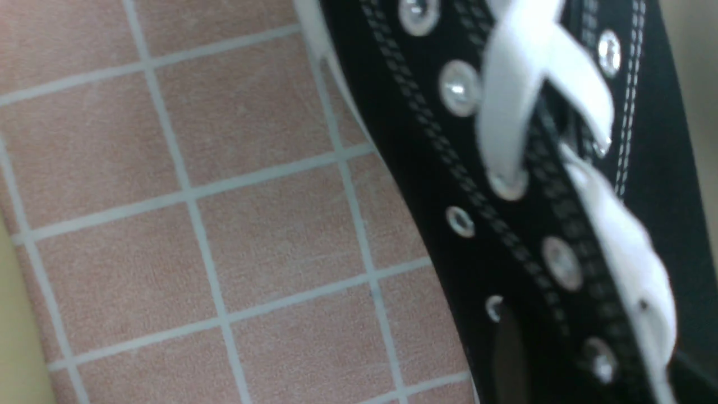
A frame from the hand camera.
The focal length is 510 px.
For my depth test, please say which of the surface at x=574, y=237 and the surface at x=372, y=230 is the farther object. Answer: the surface at x=372, y=230
I want to know how far the surface at x=188, y=286 is from the camera. No need to be exact. Answer: about 15 cm
In terms of depth, which comes first from the camera: the surface at x=321, y=316 or the surface at x=502, y=232? Answer: the surface at x=502, y=232
Need depth of the surface at x=72, y=242 from the camera. No need to be exact. Answer: about 15 cm
